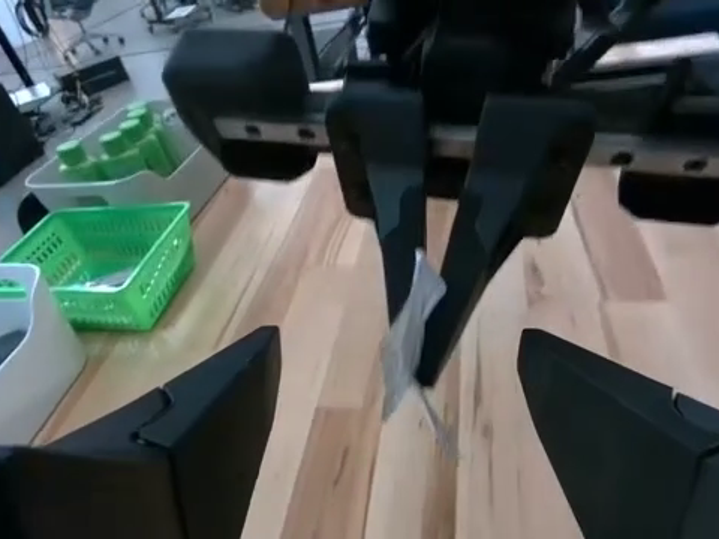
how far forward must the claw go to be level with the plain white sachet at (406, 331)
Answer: 8 millimeters
